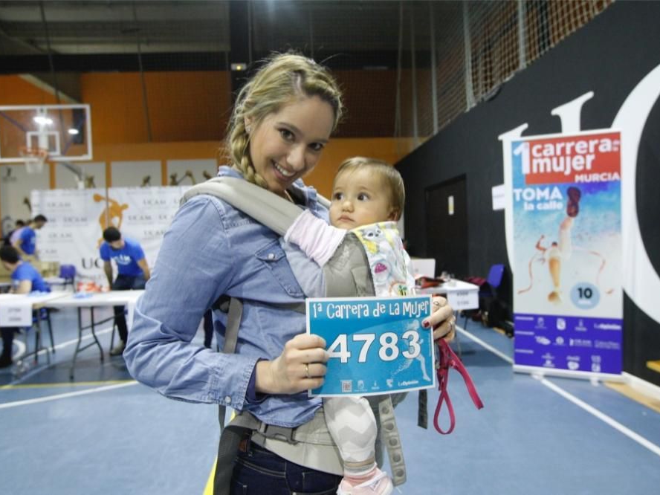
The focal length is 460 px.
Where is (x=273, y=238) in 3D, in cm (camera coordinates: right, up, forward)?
(-10, 2, 80)

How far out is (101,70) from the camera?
34.0 ft

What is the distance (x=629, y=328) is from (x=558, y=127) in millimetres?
2216

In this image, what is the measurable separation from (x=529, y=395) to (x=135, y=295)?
4180 millimetres

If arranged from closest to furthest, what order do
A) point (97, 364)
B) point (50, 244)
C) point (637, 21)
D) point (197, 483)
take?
1. point (197, 483)
2. point (637, 21)
3. point (97, 364)
4. point (50, 244)

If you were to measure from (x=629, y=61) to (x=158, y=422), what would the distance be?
4.90m

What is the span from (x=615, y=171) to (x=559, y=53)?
167 centimetres

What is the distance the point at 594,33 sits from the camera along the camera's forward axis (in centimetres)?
428

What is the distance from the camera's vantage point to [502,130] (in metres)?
6.07

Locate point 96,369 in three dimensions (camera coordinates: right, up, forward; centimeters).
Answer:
(-263, -137, 528)

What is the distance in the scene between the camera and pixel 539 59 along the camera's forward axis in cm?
521

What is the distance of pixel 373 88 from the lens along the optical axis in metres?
12.0

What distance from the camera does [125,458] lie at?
10.2 ft

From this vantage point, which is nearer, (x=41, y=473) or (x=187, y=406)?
(x=41, y=473)

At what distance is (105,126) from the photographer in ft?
39.7

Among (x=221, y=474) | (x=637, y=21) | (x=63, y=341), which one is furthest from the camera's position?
(x=63, y=341)

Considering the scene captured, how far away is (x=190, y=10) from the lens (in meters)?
10.6

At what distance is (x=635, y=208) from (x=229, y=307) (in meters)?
4.16

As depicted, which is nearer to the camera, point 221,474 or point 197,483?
point 221,474

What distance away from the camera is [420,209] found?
404 inches

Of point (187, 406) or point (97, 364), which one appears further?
point (97, 364)

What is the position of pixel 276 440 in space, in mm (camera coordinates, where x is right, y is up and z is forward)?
(-98, -353, 851)

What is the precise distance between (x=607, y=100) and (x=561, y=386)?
2636 millimetres
